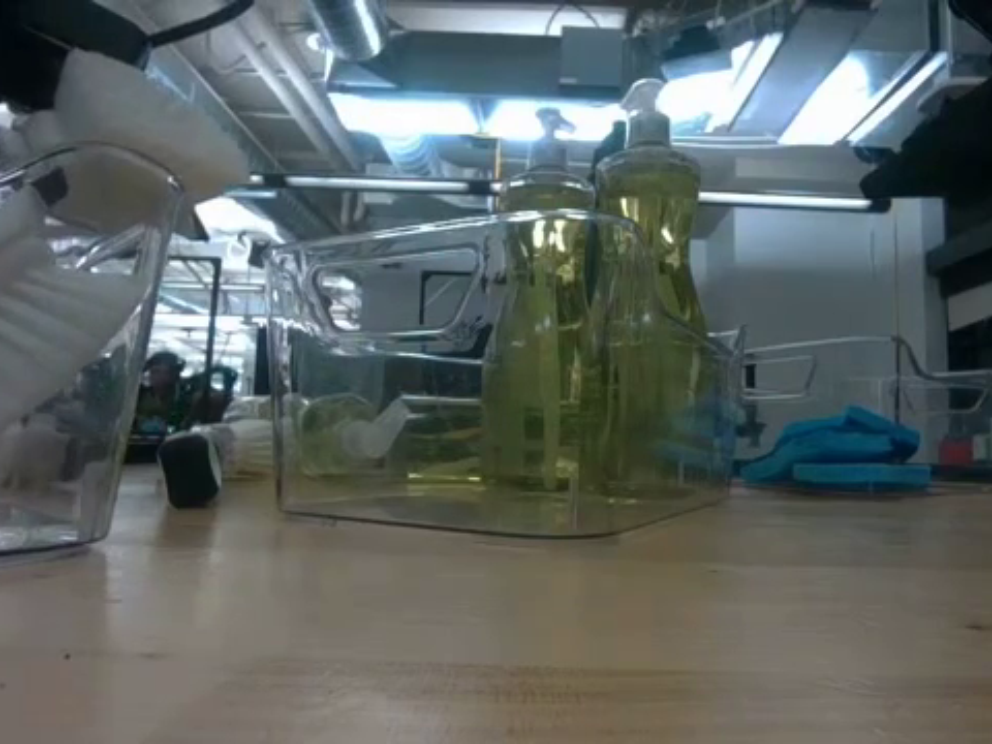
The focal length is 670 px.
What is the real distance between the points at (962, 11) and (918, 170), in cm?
8.8
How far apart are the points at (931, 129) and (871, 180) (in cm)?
6.0
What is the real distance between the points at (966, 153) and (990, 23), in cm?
10.8
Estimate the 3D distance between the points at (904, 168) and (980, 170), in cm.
4.3
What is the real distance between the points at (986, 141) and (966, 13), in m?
0.12
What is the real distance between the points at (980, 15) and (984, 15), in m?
0.002
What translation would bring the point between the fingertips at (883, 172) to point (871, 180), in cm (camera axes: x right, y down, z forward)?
0.6, -0.3, 2.6
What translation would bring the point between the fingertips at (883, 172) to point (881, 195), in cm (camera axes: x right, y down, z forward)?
1.1, 0.5, 2.5
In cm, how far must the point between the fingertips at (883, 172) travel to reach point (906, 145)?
3.0
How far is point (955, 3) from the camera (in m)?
0.37
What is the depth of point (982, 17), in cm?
36.2
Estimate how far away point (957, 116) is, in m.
0.31
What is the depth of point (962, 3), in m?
0.36
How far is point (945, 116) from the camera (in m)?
0.31
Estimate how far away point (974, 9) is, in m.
0.36
